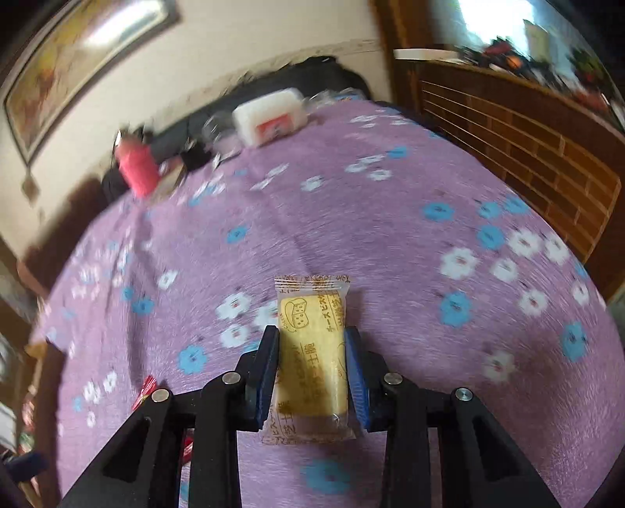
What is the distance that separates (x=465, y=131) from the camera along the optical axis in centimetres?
66.0

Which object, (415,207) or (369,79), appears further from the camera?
(369,79)

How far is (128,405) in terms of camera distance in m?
0.13

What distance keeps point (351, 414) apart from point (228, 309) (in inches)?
4.51

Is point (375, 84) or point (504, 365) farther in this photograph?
point (375, 84)

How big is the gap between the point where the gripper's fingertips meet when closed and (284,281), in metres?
0.04

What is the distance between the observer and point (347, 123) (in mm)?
341

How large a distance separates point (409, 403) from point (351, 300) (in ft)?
0.29

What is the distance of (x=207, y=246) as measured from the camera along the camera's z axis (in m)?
0.23

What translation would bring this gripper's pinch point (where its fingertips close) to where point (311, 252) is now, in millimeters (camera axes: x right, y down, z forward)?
(1, -49, 52)

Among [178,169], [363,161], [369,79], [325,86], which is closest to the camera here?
[363,161]

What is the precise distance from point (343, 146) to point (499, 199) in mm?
204

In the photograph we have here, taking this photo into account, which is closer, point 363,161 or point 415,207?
point 415,207

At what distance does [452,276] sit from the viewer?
0.440ft

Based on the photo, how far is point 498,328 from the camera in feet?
0.34

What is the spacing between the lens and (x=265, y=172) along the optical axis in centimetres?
30.2

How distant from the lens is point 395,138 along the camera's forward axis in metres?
0.26

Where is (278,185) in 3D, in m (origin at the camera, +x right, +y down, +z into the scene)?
(-0.035, -0.098, 0.265)

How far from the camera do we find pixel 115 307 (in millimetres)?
215

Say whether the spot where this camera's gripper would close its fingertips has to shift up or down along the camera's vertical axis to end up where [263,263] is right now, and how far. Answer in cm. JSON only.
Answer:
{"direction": "up", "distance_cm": 4.2}

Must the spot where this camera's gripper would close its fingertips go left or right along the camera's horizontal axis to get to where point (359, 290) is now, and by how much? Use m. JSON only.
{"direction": "right", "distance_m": 0.031}

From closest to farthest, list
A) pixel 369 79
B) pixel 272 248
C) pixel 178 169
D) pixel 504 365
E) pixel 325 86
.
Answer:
1. pixel 504 365
2. pixel 272 248
3. pixel 178 169
4. pixel 325 86
5. pixel 369 79

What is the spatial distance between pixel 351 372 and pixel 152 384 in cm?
15.6

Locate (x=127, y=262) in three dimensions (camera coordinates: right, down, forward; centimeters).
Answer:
(-23.8, -1.0, 24.9)

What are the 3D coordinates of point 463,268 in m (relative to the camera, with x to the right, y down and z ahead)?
(0.102, -0.001, 0.134)

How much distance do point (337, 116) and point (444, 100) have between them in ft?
2.40

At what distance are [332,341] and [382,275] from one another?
0.06 metres
